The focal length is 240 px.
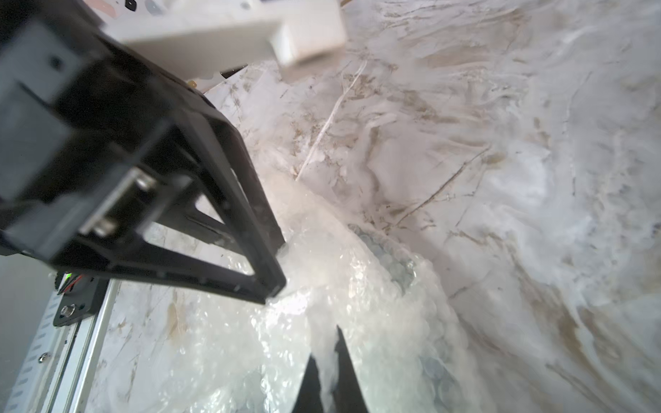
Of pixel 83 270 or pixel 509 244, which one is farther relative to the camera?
pixel 509 244

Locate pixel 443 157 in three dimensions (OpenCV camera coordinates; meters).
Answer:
(0.092, -0.038, 0.197)

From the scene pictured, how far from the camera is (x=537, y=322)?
0.13 metres

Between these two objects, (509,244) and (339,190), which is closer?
(509,244)

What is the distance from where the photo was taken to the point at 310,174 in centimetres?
24.6

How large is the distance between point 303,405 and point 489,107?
23.2 cm

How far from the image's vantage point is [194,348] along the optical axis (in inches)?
8.27

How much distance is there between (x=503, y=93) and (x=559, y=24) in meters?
0.08

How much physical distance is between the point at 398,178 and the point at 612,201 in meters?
0.13

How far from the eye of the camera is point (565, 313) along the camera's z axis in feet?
0.43

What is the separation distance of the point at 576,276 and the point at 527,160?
7.6cm

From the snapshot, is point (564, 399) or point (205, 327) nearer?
point (564, 399)

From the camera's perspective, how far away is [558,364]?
0.404 feet

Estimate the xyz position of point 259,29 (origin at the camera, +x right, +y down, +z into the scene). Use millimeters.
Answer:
(-27, -63, 91)

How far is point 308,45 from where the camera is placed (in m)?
0.10

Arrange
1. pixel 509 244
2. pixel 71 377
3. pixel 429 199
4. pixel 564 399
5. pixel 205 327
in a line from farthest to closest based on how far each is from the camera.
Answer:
pixel 71 377
pixel 205 327
pixel 429 199
pixel 509 244
pixel 564 399

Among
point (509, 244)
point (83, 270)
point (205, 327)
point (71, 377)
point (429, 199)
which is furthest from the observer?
point (71, 377)

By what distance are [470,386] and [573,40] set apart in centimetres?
25.9

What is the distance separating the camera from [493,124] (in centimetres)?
19.2

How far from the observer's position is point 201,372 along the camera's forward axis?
198 millimetres

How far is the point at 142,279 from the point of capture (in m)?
0.08

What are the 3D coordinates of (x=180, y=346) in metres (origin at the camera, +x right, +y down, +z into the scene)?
(-0.136, 0.118, 0.217)

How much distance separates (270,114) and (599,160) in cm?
31.5
